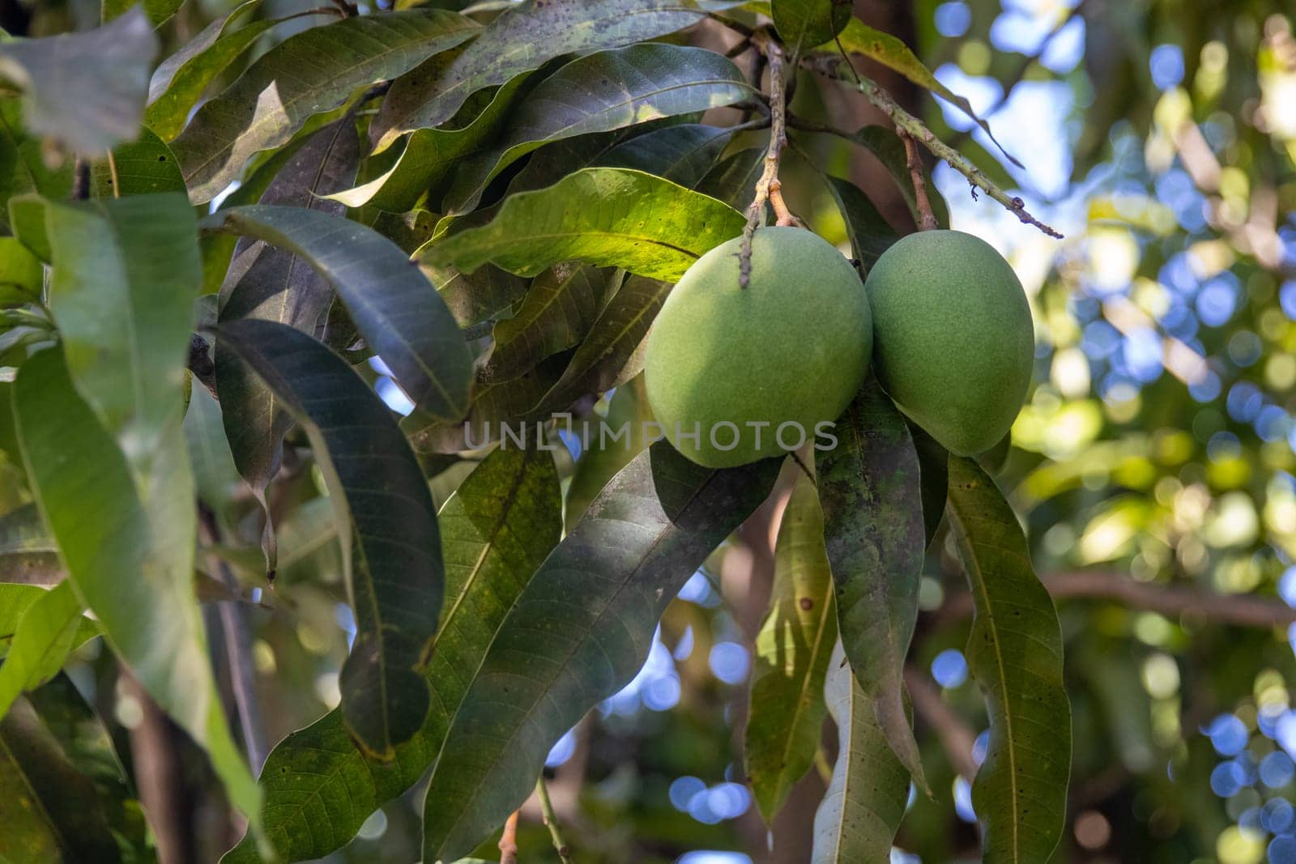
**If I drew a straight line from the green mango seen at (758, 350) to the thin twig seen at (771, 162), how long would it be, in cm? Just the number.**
9.0

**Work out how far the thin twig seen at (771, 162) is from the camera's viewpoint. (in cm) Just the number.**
69.2

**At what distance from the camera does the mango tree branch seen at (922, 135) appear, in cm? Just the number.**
71.0

